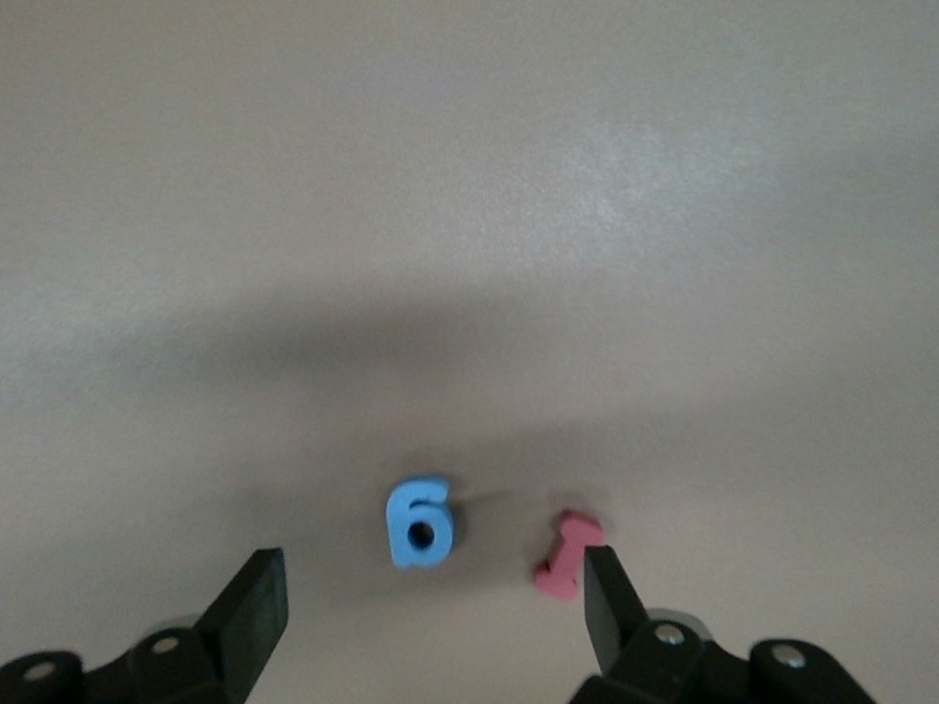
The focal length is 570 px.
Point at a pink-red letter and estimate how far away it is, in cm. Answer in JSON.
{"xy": [564, 553], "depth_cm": 21.5}
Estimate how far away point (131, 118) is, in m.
0.198
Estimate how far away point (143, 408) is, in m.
0.215
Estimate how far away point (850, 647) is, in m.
0.225
